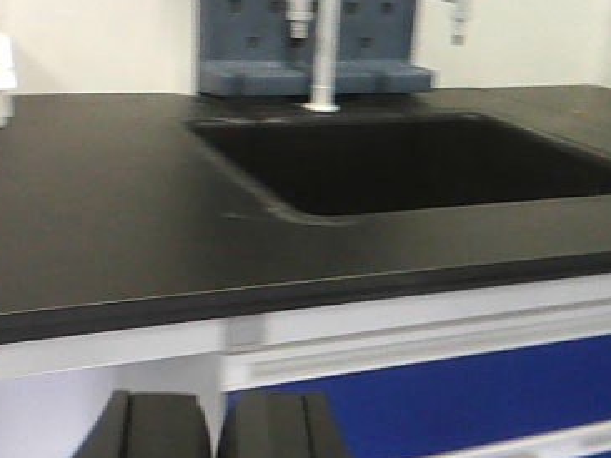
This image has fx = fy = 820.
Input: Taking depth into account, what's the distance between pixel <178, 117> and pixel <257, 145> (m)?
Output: approx 0.118 m
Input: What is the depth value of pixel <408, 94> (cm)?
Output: Somewhere near 140.8 cm.
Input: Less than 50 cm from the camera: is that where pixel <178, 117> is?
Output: No
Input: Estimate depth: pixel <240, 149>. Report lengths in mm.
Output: It's 1153 mm away.
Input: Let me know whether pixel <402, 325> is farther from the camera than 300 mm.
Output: Yes
